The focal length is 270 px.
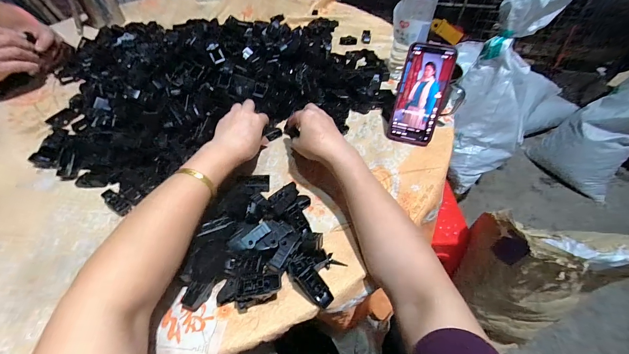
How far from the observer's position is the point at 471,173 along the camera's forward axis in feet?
2.90

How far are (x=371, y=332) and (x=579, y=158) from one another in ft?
3.44

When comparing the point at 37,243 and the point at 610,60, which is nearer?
the point at 37,243

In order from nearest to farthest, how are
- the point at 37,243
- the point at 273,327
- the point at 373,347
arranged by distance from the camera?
1. the point at 273,327
2. the point at 37,243
3. the point at 373,347

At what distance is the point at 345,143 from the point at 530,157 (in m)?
1.26

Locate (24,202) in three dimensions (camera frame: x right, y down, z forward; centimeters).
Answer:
(-43.2, 3.8, 39.9)

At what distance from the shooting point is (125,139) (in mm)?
430

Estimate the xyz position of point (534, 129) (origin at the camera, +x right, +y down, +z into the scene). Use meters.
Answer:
(0.956, -0.208, 1.163)

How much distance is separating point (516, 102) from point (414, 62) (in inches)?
22.10

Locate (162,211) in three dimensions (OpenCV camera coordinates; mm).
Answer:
(-154, 35, 272)

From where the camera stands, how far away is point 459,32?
1.70 meters

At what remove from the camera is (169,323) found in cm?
29.8

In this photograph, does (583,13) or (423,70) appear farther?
(583,13)

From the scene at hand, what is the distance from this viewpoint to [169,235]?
10.64 inches

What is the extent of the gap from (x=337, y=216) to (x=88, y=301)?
0.28 metres

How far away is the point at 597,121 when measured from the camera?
2.938 feet

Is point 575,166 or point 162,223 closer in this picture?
point 162,223

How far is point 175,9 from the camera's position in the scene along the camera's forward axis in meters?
0.86

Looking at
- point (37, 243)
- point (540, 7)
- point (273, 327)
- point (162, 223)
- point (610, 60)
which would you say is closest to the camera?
point (162, 223)

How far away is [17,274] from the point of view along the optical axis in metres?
0.33

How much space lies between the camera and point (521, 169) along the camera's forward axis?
1.16 m

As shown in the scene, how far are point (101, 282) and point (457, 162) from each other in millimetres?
957

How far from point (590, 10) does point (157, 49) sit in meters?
1.94
